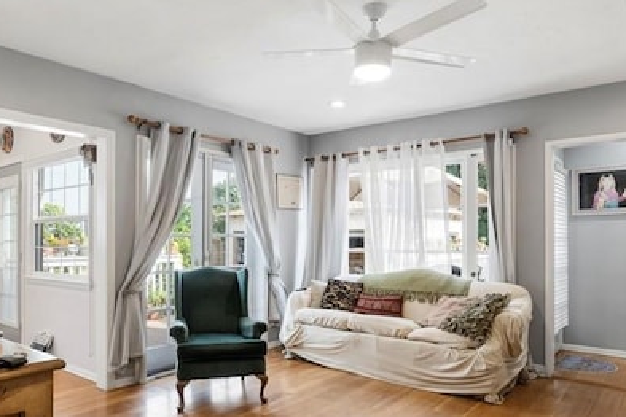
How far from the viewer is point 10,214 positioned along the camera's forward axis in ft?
16.4

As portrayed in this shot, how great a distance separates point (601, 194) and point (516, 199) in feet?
4.47

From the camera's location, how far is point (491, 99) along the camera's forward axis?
180 inches

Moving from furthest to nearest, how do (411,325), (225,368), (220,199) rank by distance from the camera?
1. (220,199)
2. (411,325)
3. (225,368)

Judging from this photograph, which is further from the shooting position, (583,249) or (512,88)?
(583,249)

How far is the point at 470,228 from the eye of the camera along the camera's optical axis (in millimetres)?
4868

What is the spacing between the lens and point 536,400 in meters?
3.60

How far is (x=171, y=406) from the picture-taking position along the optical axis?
10.7 ft

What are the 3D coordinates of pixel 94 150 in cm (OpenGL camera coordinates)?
(-187, 49, -387)

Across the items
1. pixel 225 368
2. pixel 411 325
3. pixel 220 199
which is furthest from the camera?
pixel 220 199

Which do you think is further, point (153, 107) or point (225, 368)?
point (153, 107)

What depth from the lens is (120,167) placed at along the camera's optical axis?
3.83 metres

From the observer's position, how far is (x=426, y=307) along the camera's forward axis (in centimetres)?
451

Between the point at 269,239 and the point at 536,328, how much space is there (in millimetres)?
2734

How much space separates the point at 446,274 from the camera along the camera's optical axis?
4.64 metres

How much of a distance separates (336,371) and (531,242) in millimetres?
2166

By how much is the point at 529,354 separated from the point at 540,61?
254cm

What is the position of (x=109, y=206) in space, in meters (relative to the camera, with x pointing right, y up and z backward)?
(-1.69, 0.01, -3.73)

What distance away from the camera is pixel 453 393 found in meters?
3.65

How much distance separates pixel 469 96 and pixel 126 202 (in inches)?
127

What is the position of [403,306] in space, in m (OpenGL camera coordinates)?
(0.89, -0.99, -4.62)

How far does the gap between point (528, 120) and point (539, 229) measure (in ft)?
3.37

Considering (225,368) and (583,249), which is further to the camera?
(583,249)
